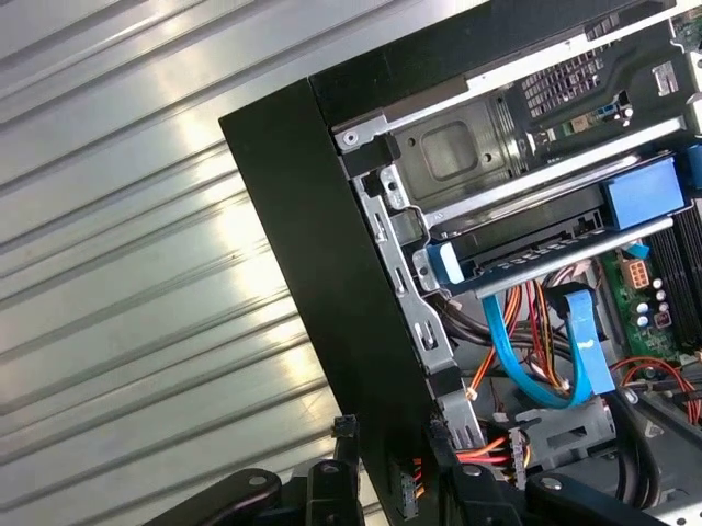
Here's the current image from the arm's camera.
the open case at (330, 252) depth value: 16.2 cm
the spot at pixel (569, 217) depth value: 17.8 cm
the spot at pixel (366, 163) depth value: 16.1 cm
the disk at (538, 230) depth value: 18.0 cm
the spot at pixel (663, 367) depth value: 30.7 cm
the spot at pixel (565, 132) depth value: 26.5 cm
